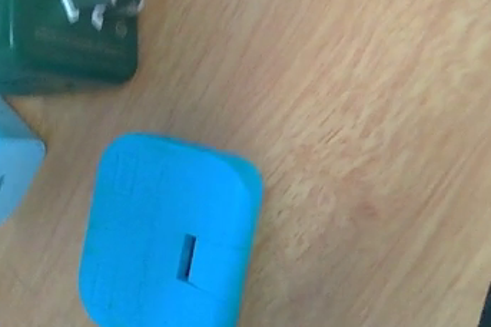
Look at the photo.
If a divider were set up midway between the green plug located at (25,0) and the light blue plug located at (173,214), which compartment would the green plug located at (25,0) end up in, from the camera's view: right or left? -> Left
Nudge the green plug located at (25,0) a little leftward in the picture: are the light blue plug located at (173,214) and the green plug located at (25,0) then closer together or further apart? -> Further apart
